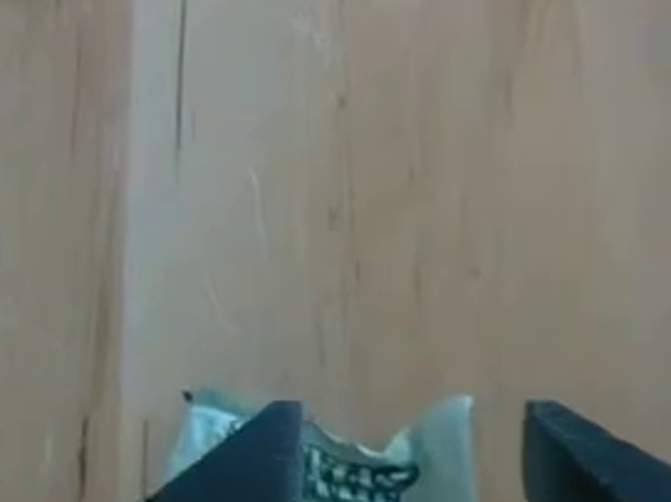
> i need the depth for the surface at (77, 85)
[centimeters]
~17.4cm
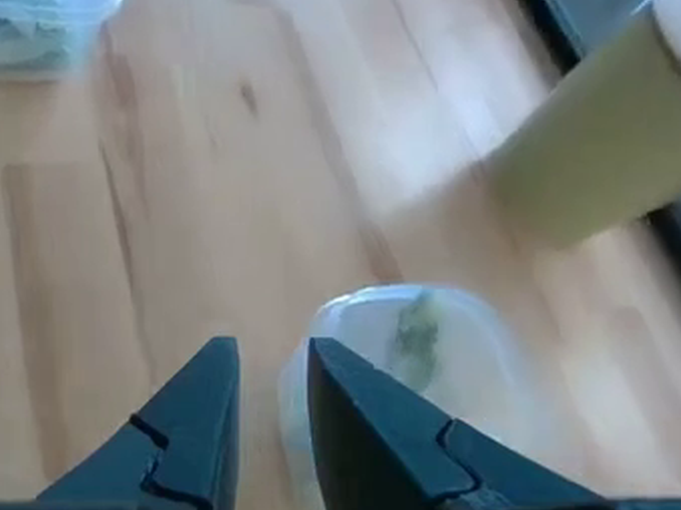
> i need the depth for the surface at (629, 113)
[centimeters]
~34.0cm
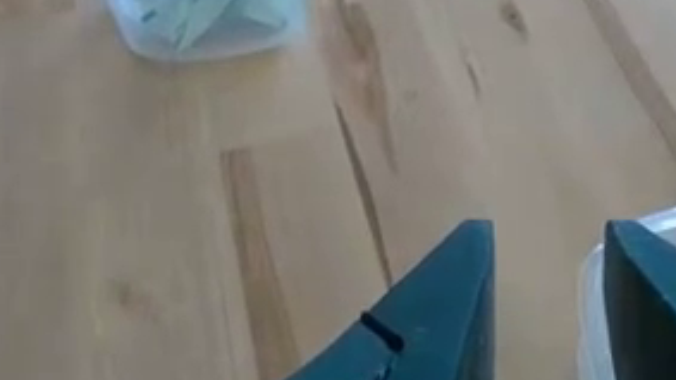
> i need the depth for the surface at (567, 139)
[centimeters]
~28.9cm
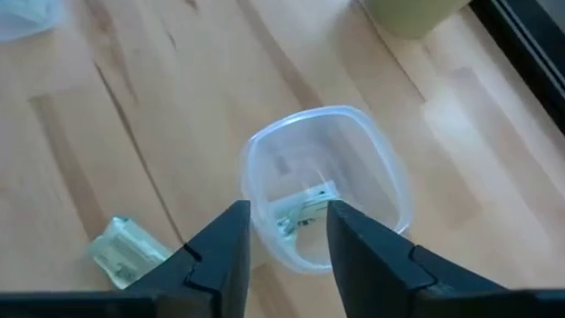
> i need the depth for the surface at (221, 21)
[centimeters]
~27.8cm
